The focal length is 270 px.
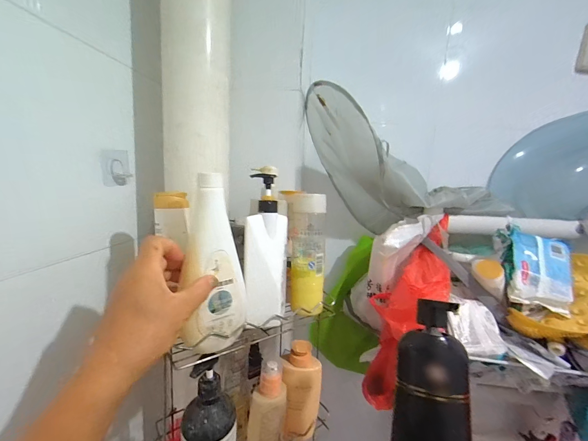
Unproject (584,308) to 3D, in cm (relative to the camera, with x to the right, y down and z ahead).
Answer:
(54.5, 16.5, 50.1)

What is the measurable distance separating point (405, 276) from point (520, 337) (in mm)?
268

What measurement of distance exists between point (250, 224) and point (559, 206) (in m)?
0.88

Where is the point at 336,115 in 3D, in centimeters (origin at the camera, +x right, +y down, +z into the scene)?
(9.7, -23.9, 60.9)

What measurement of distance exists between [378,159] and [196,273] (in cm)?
44.8

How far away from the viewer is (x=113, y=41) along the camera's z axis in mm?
445

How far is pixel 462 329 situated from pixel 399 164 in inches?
14.87

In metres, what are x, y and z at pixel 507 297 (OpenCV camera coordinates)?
(0.435, 0.158, 0.543)

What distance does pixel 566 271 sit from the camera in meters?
0.53

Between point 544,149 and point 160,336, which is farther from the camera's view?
point 544,149

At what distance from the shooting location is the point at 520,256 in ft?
1.82

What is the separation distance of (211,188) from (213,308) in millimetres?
148

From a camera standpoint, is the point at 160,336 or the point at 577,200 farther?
the point at 577,200

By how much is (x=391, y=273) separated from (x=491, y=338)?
0.21 meters

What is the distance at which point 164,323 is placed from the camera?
0.26 metres

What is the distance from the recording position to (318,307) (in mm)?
471

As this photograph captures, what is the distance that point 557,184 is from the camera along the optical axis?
72.4cm

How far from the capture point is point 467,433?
26.8 cm

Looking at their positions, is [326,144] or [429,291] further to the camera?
[326,144]

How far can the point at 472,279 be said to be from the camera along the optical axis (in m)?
0.57

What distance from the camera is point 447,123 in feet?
4.63

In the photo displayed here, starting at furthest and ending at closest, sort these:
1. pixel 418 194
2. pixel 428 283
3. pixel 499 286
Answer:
pixel 418 194 → pixel 499 286 → pixel 428 283

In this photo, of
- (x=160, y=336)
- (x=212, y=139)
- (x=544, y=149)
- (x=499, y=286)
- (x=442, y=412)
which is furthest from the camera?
(x=544, y=149)
